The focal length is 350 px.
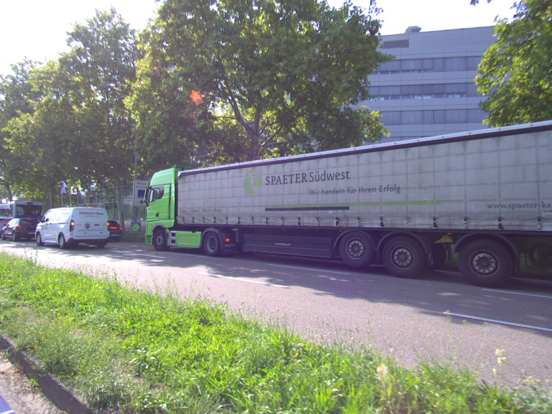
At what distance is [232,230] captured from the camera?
15.3 meters

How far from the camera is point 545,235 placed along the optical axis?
26.1 ft

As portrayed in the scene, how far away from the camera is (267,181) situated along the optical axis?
12039mm

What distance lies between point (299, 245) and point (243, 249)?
108 inches

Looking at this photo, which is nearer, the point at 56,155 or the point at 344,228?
the point at 344,228

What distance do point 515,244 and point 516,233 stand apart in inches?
10.4

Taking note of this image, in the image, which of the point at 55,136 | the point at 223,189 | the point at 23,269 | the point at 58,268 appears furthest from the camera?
the point at 55,136

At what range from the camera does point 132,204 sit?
2412cm

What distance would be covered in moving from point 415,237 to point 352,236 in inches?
63.6

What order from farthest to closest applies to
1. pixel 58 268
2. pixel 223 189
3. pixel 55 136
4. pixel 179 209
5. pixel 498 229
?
pixel 55 136
pixel 179 209
pixel 223 189
pixel 58 268
pixel 498 229

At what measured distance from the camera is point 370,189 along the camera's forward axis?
9734 millimetres

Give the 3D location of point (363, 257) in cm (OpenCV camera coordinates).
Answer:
(241, 136, 983)

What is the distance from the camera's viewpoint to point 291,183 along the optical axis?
446 inches

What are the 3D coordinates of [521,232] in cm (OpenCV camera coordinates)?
(517, 51, 771)

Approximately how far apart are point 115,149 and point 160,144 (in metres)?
12.8

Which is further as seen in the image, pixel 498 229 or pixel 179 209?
pixel 179 209

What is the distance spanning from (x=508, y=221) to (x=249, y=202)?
7.51 m

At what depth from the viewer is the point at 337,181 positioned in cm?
1035

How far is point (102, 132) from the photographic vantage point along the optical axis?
27224 mm

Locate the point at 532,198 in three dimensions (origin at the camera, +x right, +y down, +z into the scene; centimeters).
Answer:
(530, -18, 759)

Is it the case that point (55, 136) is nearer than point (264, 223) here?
No

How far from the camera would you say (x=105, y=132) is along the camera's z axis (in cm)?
2733

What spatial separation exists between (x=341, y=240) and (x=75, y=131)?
87.2ft
